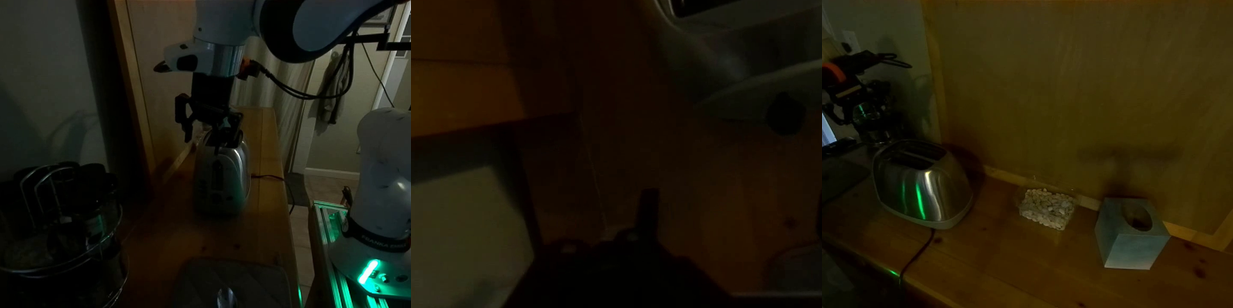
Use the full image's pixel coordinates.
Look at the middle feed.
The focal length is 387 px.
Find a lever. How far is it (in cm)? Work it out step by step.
Location: (786, 114)
Endpoints: (774, 132), (796, 100)
Size in pixels = sqrt((796 - 774)^2 + (132 - 100)^2) = 39 px
Actual size: about 2.1 cm
Depth = focal length * actual size / size in pixels = 387 * 2.1 / 39 = 20.8 cm
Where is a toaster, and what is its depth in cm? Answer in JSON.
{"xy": [752, 45], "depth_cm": 18.7}
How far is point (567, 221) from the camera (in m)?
0.429
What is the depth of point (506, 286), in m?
0.434
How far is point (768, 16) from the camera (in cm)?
18.3
